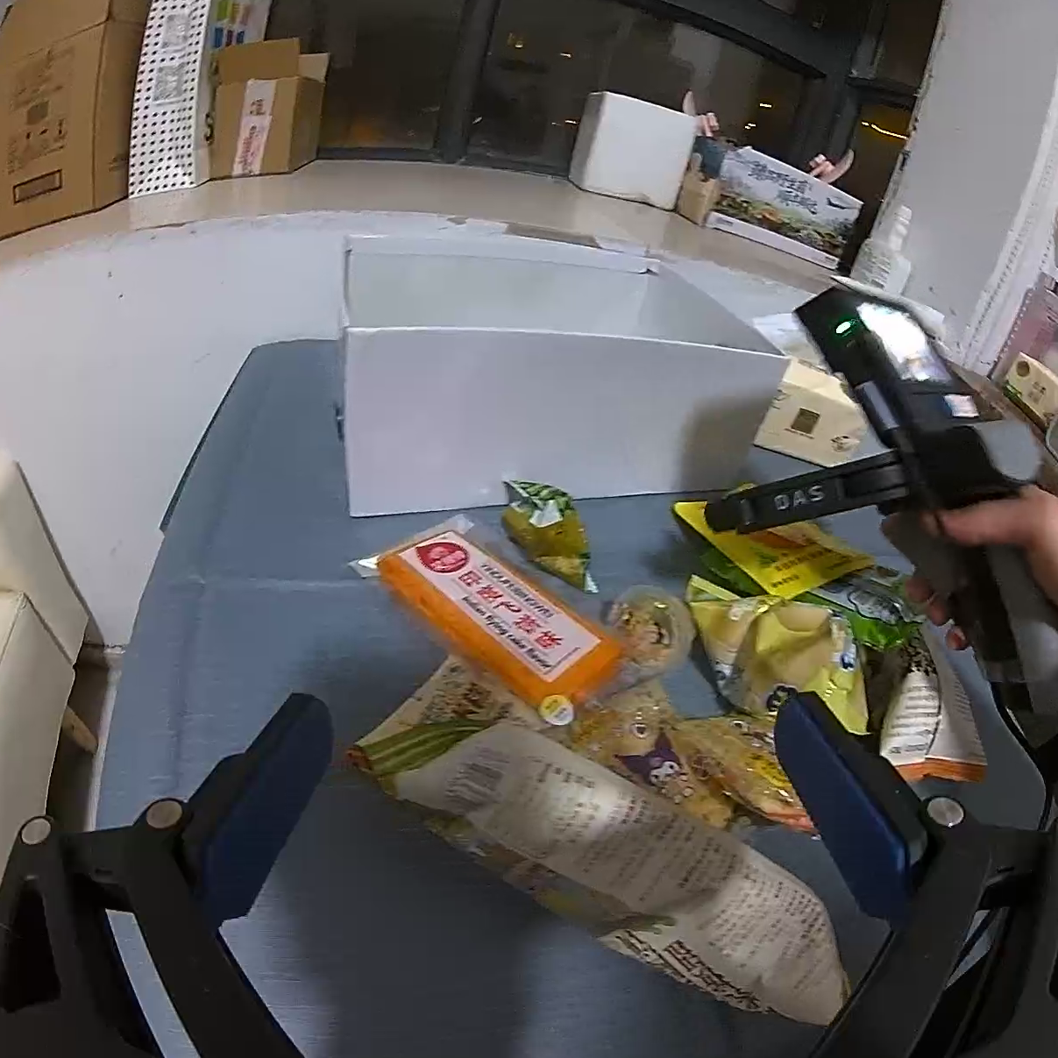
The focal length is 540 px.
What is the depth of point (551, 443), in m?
0.316
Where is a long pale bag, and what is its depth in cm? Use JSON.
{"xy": [612, 855], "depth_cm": 14.5}
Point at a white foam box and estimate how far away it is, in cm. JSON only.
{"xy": [629, 145], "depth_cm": 67.6}
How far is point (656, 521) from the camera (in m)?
0.362
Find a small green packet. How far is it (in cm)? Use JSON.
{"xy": [546, 530], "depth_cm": 29.1}
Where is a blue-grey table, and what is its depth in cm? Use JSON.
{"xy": [261, 600], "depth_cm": 24.8}
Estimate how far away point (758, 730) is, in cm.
22.4
